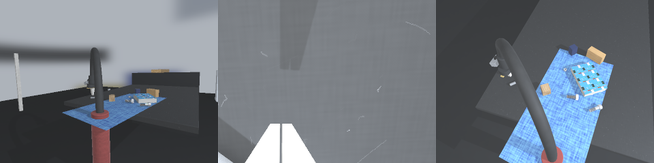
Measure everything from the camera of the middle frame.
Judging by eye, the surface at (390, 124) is 13 centimetres from the camera.
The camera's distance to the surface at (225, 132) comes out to 11 centimetres.
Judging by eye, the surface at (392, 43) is 12 centimetres from the camera.
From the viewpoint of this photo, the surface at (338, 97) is 12 centimetres away.
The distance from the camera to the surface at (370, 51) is 11 centimetres.
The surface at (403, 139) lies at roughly 13 centimetres from the camera.
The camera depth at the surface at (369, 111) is 12 centimetres.
